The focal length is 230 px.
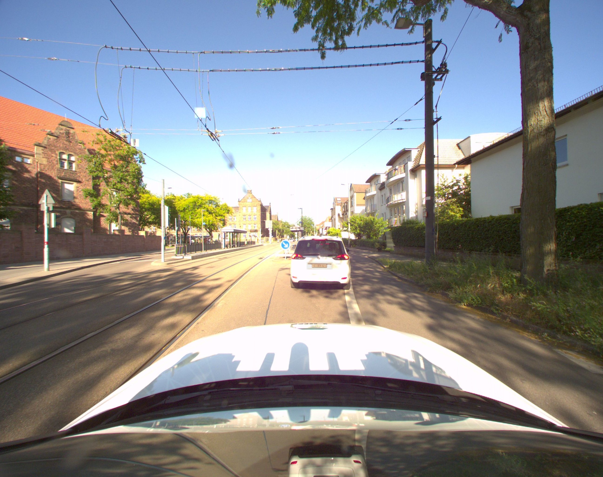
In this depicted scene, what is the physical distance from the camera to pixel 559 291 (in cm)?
411

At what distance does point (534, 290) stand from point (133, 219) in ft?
156

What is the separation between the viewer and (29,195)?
28.1m

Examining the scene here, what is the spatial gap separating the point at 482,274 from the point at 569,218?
4.09 metres

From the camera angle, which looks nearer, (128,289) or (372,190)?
(128,289)

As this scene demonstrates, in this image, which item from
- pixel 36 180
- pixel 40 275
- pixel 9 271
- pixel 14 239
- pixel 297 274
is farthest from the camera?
pixel 36 180

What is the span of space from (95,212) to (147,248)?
11618 mm

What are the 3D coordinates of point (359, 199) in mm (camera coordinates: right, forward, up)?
(11871, 49720, 8082)

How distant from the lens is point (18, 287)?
7985 mm

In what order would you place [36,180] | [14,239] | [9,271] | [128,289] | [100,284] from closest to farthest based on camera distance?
[128,289] < [100,284] < [9,271] < [14,239] < [36,180]

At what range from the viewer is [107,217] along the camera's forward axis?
31.8 m

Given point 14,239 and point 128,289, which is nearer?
point 128,289

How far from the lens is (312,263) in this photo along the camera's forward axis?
6.40 meters

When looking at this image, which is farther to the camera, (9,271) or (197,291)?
(9,271)

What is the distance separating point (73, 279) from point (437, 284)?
44.6ft

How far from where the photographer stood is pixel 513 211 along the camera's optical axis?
16660mm

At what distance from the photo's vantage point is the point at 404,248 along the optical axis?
17.4 m

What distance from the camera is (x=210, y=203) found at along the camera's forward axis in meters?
58.7

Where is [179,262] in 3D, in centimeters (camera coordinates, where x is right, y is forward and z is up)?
(-880, 1576, -176)

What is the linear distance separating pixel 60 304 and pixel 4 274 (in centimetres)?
891

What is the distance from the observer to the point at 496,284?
505 centimetres

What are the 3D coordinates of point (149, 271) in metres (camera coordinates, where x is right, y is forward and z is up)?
(-8.04, 11.65, -1.75)

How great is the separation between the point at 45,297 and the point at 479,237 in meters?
15.7
